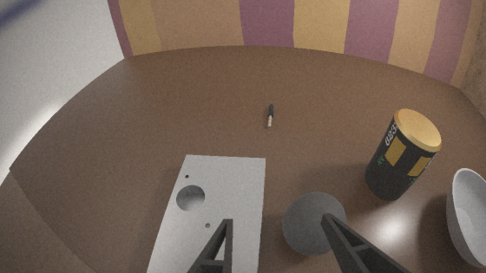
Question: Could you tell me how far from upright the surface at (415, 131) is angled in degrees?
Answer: 90

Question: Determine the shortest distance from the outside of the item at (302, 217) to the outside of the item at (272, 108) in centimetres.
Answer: 16

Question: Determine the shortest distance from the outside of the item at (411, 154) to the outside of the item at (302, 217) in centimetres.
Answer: 8

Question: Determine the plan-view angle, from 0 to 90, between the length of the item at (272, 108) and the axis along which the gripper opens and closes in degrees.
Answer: 79

